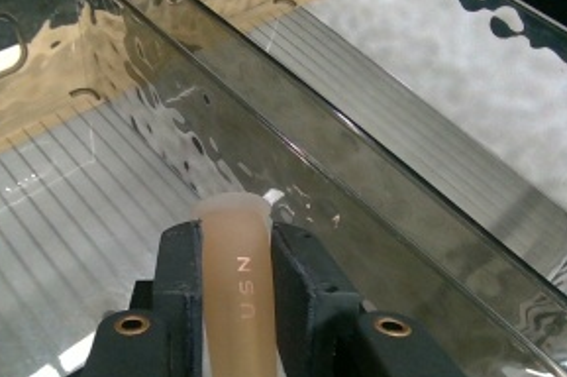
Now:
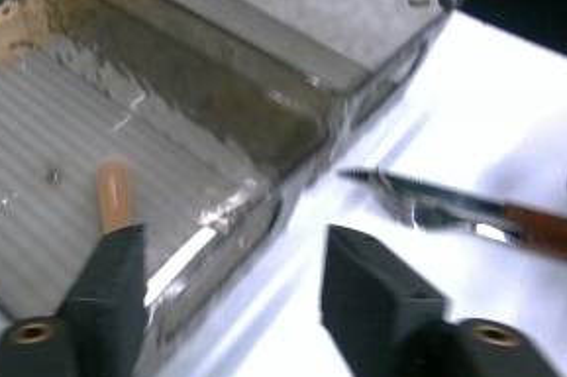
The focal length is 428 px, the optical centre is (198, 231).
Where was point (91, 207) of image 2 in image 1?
hidden
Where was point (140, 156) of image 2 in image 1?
hidden
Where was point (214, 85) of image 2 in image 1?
[378, 255]
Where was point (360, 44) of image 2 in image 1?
[529, 155]
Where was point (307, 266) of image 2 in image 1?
out of view
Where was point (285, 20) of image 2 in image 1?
[425, 99]
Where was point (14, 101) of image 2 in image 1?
[70, 179]
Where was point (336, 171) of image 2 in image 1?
hidden
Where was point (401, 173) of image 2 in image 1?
out of view
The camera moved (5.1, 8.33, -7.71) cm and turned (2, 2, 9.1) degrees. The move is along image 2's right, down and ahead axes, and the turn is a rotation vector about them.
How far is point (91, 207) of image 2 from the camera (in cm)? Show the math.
In image 1: hidden, so can't triangulate
Depth by eye: about 25.6 cm
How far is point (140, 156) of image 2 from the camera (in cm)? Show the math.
In image 1: hidden, so can't triangulate
Depth by eye: about 27.9 cm
